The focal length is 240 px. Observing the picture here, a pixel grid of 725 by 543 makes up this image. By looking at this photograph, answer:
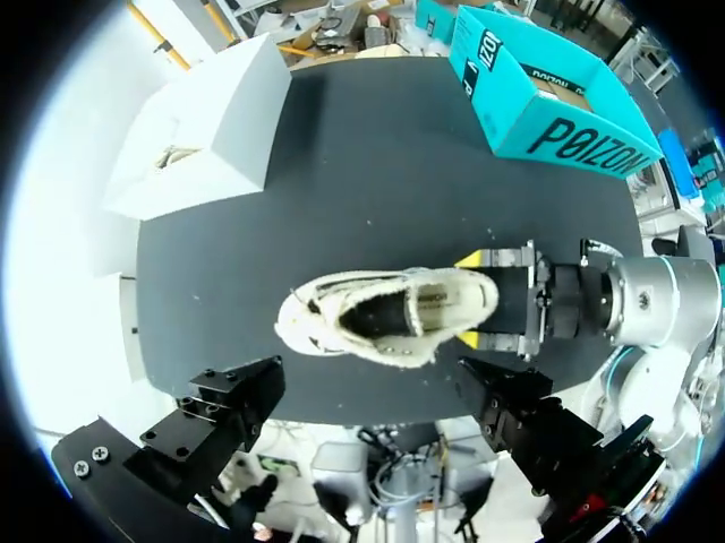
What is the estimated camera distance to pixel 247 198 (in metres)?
0.339

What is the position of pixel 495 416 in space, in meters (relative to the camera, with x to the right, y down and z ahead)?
(0.044, 0.048, 0.065)

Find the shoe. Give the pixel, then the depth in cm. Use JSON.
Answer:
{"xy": [385, 318], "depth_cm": 24.3}

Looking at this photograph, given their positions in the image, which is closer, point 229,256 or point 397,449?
point 229,256

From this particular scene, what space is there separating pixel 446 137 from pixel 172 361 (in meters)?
0.651

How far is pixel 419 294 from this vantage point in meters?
0.280

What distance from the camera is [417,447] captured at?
86.9 centimetres

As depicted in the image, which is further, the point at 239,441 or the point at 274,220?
the point at 274,220

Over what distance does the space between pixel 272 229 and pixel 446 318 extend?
27.2 cm

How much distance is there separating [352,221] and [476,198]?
180 mm

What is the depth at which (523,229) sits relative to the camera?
0.297 m

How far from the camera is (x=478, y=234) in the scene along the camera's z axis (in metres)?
0.303

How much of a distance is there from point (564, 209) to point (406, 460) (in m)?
1.098

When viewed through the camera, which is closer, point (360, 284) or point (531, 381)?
point (531, 381)

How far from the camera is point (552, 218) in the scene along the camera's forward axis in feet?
0.959

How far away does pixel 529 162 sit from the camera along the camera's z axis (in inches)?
11.84

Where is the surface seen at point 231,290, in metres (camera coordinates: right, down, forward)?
(-0.216, 0.019, 0.332)

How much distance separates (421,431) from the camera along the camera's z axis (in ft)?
2.892
